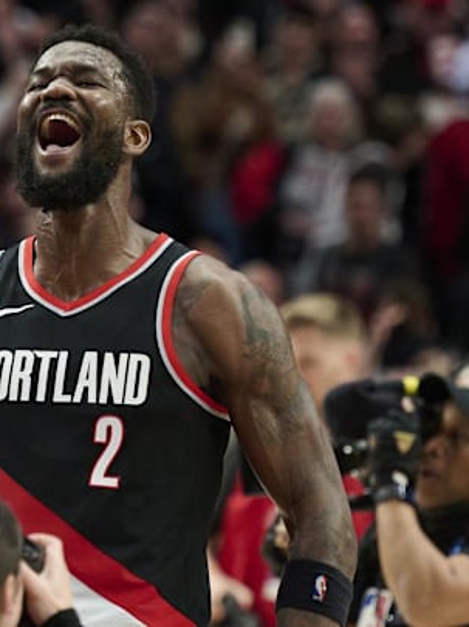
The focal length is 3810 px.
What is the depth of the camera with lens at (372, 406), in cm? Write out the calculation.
Edges: (327, 427), (449, 391)
Physical size ~ 38.7 cm
Apparent size = sqrt((449 - 327)**2 + (427 - 391)**2) = 127 px
Distance from the camera = focal length * physical size / apparent size = 3810 * 38.7 / 127 = 1161.0 cm
